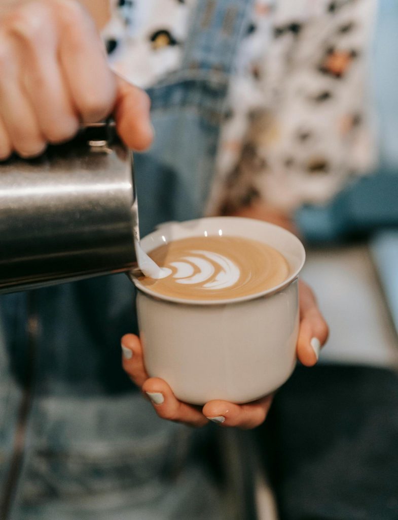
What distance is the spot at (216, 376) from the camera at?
Approximately 0.403 m

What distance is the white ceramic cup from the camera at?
Approximately 0.387 m

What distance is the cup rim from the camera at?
Approximately 0.380 m

